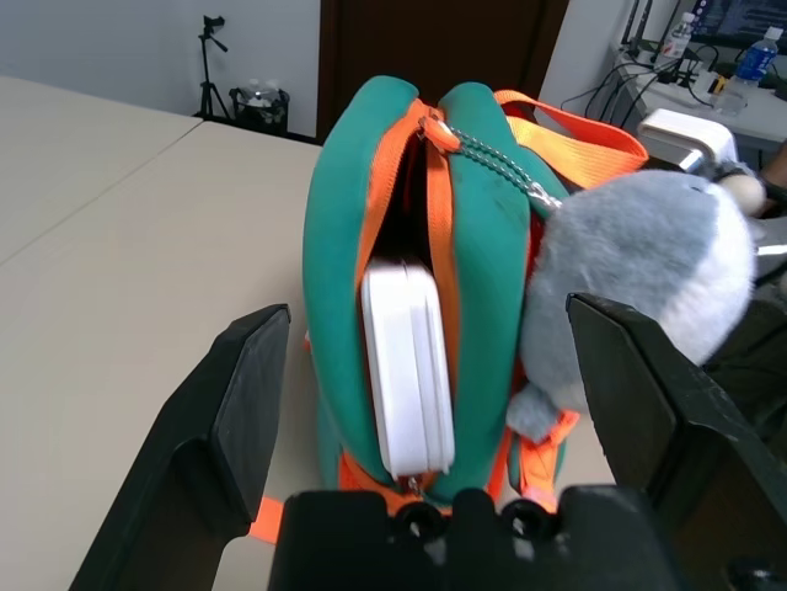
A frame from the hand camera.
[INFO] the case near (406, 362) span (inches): 3.2
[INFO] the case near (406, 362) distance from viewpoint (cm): 18.0
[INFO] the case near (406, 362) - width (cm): 2.9
